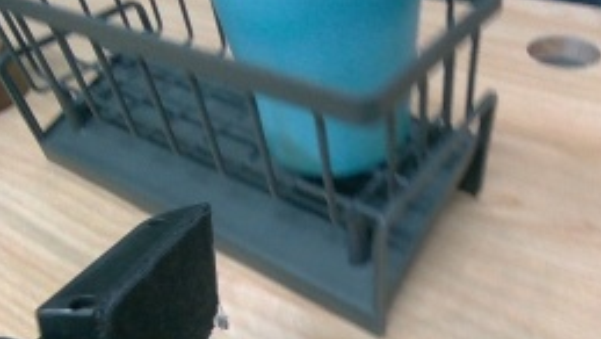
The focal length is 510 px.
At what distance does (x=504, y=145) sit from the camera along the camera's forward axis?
10.47 inches

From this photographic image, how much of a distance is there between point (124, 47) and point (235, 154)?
7.3cm

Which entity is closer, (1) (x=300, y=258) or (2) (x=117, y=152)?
(1) (x=300, y=258)

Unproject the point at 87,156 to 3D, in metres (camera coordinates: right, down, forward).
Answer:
(-0.110, -0.006, 0.282)

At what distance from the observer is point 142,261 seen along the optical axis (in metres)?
0.073

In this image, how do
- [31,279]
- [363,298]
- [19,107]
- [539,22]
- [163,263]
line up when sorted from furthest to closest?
[539,22]
[19,107]
[31,279]
[363,298]
[163,263]

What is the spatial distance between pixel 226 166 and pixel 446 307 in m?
0.117

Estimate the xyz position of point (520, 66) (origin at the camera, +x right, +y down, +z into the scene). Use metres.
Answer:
(0.149, -0.070, 0.331)

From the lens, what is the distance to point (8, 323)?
221 mm

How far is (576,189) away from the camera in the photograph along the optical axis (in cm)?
23.1

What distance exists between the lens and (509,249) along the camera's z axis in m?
0.209

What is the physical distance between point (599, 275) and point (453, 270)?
0.197 feet

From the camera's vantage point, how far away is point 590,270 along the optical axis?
193 millimetres

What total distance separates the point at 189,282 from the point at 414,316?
0.427ft

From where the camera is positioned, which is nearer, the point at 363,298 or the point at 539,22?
the point at 363,298

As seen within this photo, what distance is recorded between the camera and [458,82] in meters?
0.325

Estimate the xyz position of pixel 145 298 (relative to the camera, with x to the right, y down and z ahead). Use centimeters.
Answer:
(-2.1, 1.8, 7.1)

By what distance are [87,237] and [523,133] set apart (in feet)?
0.765

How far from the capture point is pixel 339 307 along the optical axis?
19.0 centimetres

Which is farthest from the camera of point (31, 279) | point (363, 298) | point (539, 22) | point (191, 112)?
point (539, 22)

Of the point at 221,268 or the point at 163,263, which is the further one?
the point at 221,268

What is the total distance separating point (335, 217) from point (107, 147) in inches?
5.76

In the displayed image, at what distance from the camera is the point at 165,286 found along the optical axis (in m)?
0.076
